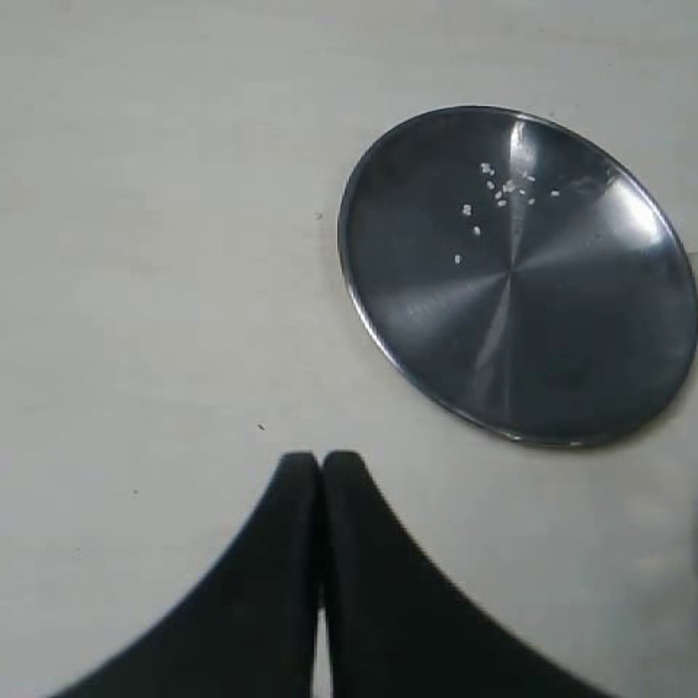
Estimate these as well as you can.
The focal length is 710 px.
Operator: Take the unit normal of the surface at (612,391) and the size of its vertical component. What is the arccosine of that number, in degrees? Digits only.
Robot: 8
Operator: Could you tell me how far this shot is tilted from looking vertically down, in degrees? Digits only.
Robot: 28
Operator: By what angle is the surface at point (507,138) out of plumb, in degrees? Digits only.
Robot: 70
